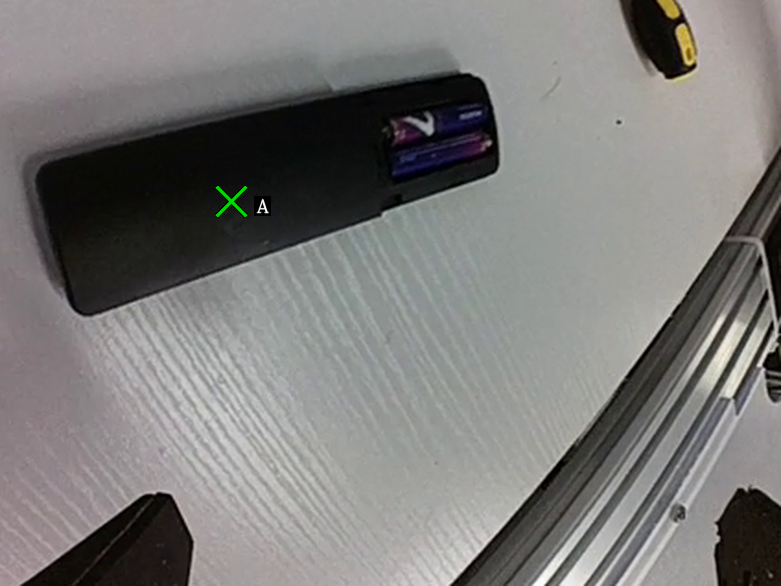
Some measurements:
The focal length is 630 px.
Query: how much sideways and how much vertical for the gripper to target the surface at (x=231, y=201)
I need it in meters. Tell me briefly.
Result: The offset is 0.056 meters left and 0.025 meters up.
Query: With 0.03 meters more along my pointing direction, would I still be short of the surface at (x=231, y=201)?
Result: yes
